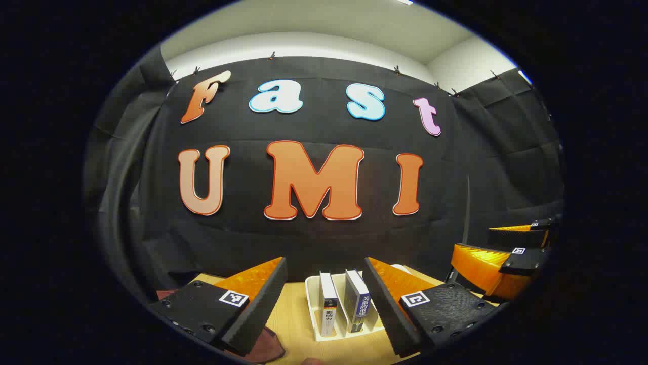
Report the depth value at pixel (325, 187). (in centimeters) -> Measured from the camera, pixel (325, 187) is 59.8 cm away.
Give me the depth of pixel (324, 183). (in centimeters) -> Pixel (324, 183) sits 59.8 cm from the camera.
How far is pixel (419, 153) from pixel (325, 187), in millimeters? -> Pixel (419, 153) and pixel (325, 187) sit about 524 mm from each other.
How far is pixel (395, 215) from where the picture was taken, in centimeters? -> Pixel (395, 215) appears at a camera distance of 67.6 cm.
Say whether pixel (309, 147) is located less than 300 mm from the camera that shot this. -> Nope.
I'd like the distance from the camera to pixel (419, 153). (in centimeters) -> Pixel (419, 153) sits 69.6 cm from the camera.
